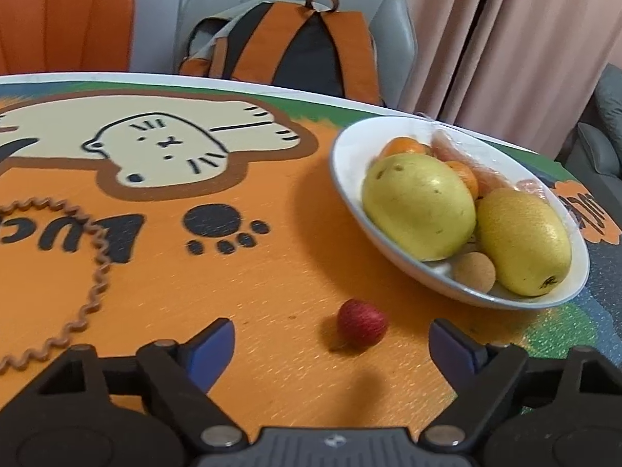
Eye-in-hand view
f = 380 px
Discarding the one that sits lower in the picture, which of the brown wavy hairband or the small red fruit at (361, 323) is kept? the brown wavy hairband
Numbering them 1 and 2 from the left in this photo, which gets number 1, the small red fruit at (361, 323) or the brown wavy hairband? the brown wavy hairband
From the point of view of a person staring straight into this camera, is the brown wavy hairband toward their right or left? right
